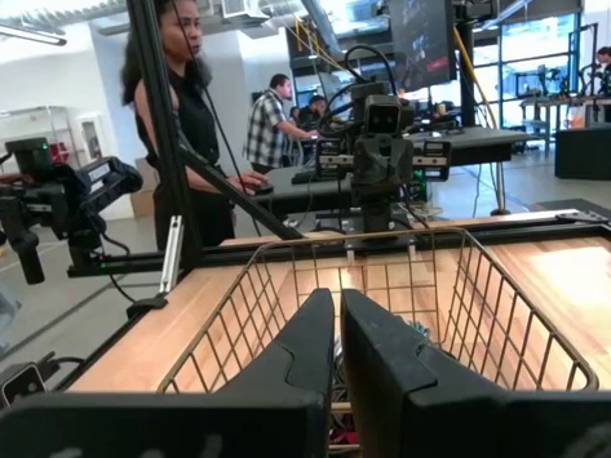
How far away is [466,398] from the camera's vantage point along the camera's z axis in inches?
2.23

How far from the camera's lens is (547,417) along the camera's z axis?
3.6 centimetres

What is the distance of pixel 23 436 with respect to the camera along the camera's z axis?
0.036 m

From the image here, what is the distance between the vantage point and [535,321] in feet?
1.567

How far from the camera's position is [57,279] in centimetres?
364.6

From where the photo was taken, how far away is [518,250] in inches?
27.05

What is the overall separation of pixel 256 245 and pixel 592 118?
18.473 ft

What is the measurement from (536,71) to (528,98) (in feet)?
1.169

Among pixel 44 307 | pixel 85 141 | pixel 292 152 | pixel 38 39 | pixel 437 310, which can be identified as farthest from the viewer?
pixel 85 141

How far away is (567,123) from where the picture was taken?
17.150 feet

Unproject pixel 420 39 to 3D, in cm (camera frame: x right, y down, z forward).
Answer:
(31.9, -52.8, 117.1)

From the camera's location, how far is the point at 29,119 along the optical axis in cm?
531.1

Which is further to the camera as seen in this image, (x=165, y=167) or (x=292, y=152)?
(x=292, y=152)

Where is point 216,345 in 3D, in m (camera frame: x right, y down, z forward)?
(-0.111, 0.145, 0.519)

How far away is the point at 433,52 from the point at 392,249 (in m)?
0.615

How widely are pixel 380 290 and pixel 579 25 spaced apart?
5.975 m

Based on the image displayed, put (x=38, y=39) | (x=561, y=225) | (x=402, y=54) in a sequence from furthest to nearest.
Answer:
(x=38, y=39) > (x=402, y=54) > (x=561, y=225)

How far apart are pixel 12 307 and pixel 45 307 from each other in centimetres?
162.7

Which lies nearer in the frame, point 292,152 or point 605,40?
point 292,152

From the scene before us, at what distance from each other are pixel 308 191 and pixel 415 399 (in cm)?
106.8

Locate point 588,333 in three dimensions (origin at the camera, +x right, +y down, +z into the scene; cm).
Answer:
(29.8, 11.0, 44.2)

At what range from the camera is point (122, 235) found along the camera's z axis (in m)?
4.909

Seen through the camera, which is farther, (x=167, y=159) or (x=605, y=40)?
(x=605, y=40)
